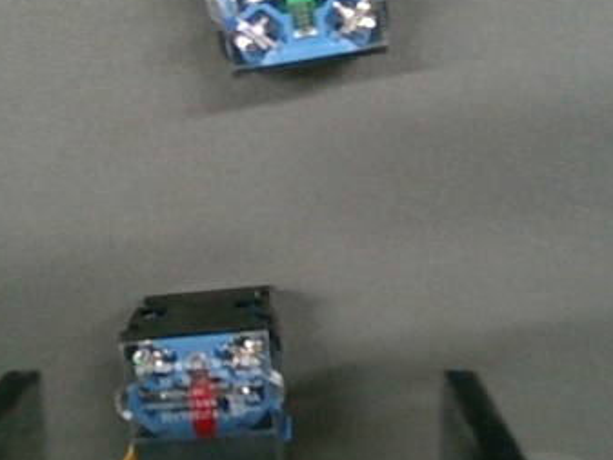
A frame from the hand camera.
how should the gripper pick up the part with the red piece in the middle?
gently, by its sides
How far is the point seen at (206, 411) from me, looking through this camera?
approx. 15.7 cm
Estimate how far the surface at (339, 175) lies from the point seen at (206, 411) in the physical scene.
approx. 6.3 cm
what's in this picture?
two small blue and black parts with metal screws sit on a plain grey surface, one with a red middle and one with a green middle, with dark gripper tips at the bottom edge.
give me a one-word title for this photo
components
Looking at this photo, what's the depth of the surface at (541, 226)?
approx. 18.0 cm
